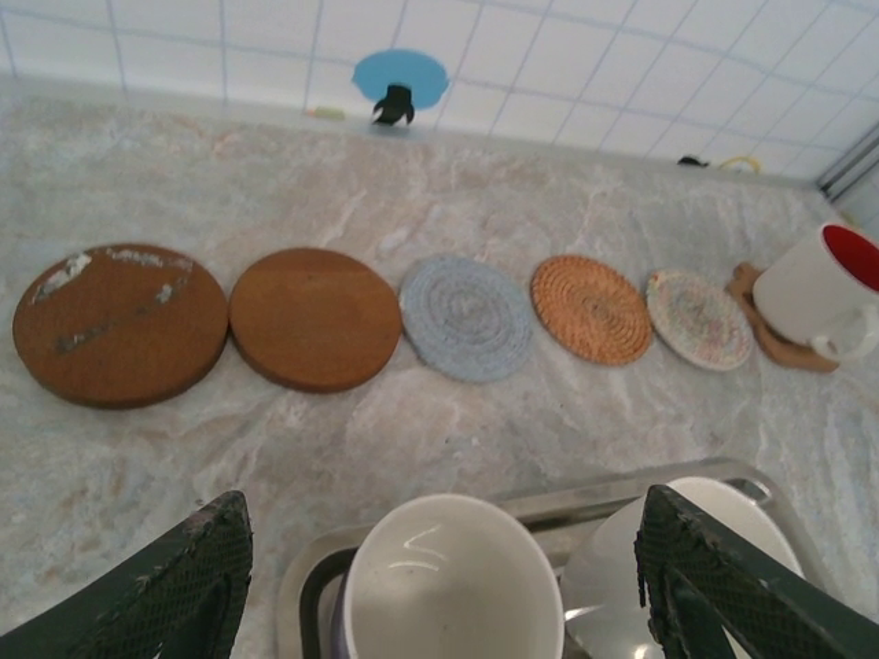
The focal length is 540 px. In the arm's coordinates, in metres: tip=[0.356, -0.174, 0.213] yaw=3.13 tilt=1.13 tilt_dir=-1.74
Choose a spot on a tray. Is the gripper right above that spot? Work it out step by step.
Tray: pixel (559, 518)
Going straight down, the gripper lands at: (336, 618)
Error right in the image ≈ 0.140 m
Error up in the image ≈ 0.071 m
Image right, in the arm's axes = (cos(yaw), sin(yaw)) = (cos(3.13), sin(3.13)) = (-1.000, 0.012)
Image up, in the arm's axes = (-sin(yaw), cos(yaw)) = (-0.012, -1.000)
Move = error right · image right + error up · image up = 0.140 · (-1.000, 0.012) + 0.071 · (-0.012, -1.000) = (-0.141, -0.069) m
Goal = tip + move = (0.356, -0.174) + (-0.141, -0.069) = (0.215, -0.243) m
Distance to move = √((-0.141)² + (-0.069)²) = 0.157 m
Lined up (within 0.02 m)? 0.157 ≥ 0.02, so no
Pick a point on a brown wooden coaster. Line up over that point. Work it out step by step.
Brown wooden coaster: pixel (120, 326)
Going straight down, the gripper lands at: (336, 618)
Error right in the image ≈ -0.127 m
Error up in the image ≈ 0.153 m
Image right, in the arm's axes = (cos(yaw), sin(yaw)) = (cos(3.13), sin(3.13)) = (-1.000, 0.012)
Image up, in the arm's axes = (-sin(yaw), cos(yaw)) = (-0.012, -1.000)
Move = error right · image right + error up · image up = -0.127 · (-1.000, 0.012) + 0.153 · (-0.012, -1.000) = (0.125, -0.155) m
Goal = tip + move = (0.356, -0.174) + (0.125, -0.155) = (0.481, -0.329) m
Distance to move = √(0.125² + (-0.155)²) = 0.199 m
Already lined up (within 0.02 m)? 0.199 ≥ 0.02, so no
